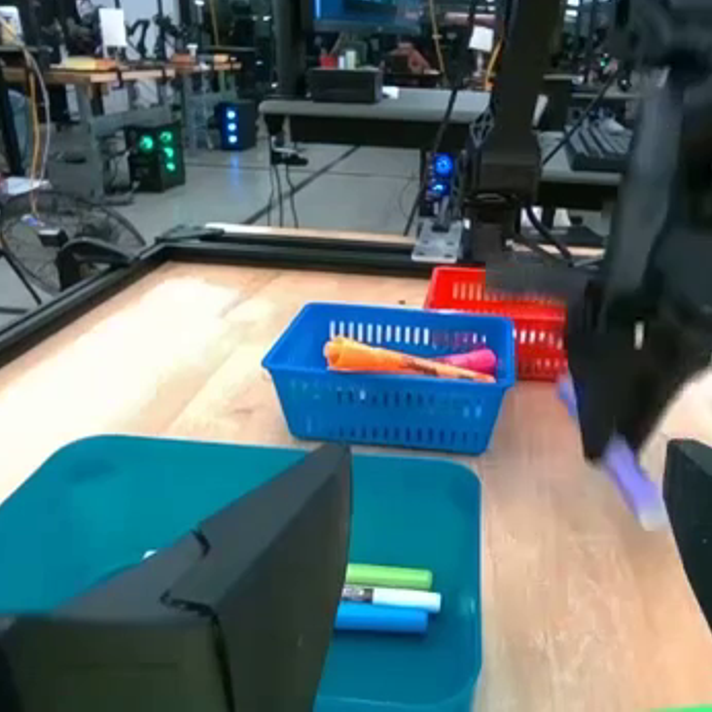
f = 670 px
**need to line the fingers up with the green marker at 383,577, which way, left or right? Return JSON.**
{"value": "left"}

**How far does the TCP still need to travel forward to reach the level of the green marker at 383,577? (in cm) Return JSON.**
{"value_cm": 14.1}

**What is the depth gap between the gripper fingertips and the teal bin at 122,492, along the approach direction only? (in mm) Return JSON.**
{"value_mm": 165}

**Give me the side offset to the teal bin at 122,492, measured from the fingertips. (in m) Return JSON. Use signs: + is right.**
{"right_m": -0.157}

